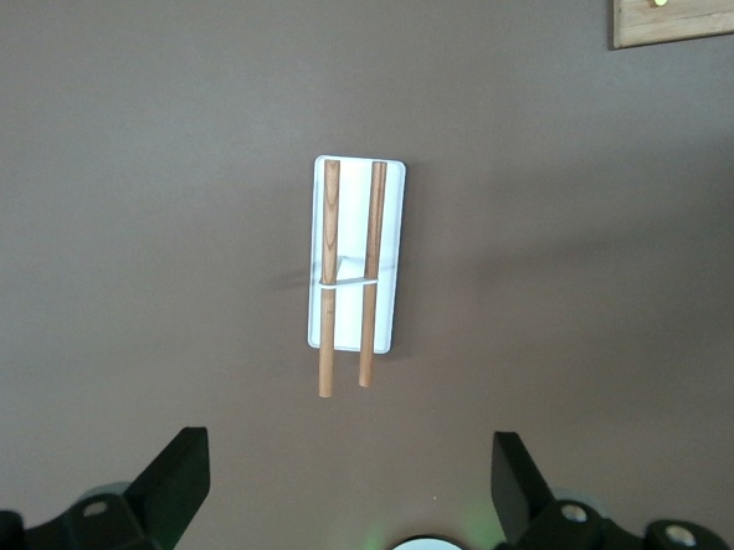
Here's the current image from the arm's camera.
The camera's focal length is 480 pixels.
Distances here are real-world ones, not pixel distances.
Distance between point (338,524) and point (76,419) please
roughly 39.8cm

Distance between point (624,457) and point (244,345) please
roughly 53.2cm

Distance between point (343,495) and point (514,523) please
roughly 61.5cm

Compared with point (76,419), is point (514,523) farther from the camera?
no

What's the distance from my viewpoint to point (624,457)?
roughly 63.7cm

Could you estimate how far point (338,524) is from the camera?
roughly 69.4cm

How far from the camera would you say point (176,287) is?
roughly 62.0cm

